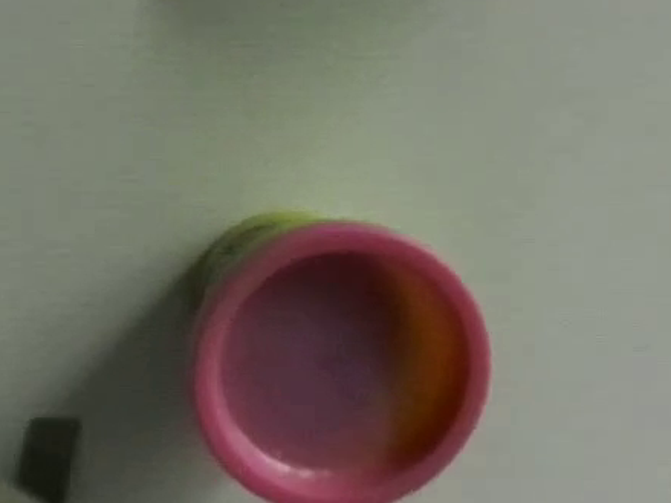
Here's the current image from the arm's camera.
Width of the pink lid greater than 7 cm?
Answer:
no
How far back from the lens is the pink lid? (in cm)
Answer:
about 18.7 cm
